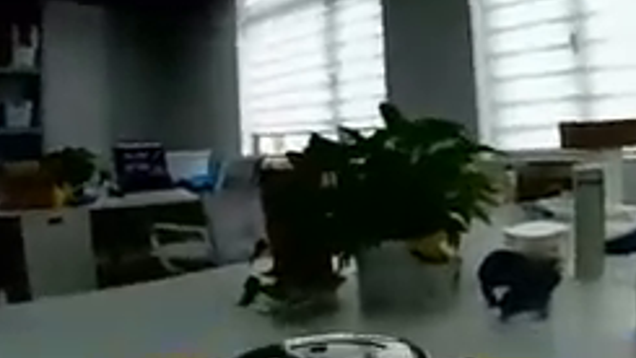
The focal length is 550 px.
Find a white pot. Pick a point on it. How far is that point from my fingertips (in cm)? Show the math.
Where the fingertips would meet: at (332, 334), depth ~ 12.4 cm
White pot: at (393, 278), depth ~ 92.5 cm
Forward = object depth - fingertip depth = 92.5 - 12.4 = 80.1 cm
Right of the fingertips ~ 9.0 cm
Down from the fingertips ~ 22.0 cm
Distance = sqrt(forward**2 + right**2 + down**2) = sqrt(80.1**2 + 9.0**2 + 22.0**2) = 83.6 cm
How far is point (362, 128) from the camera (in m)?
3.406
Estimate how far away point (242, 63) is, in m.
4.447
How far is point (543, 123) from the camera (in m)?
2.450
